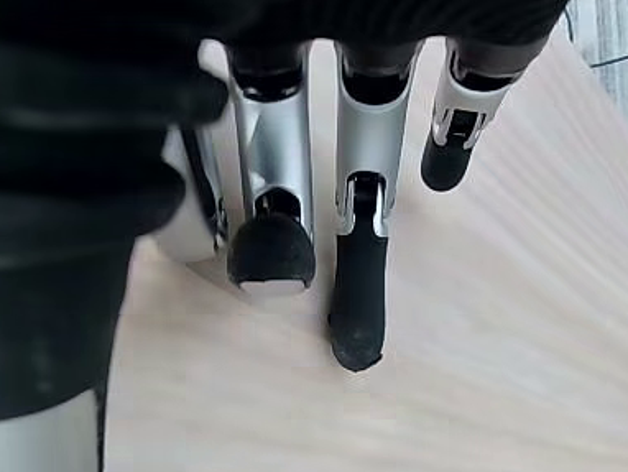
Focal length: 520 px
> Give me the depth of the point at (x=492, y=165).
266 mm.
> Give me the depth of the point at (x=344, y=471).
142 mm.
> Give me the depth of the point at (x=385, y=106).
141 mm.
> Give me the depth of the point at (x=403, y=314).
186 mm.
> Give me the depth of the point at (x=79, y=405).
56 mm.
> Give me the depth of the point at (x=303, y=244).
130 mm.
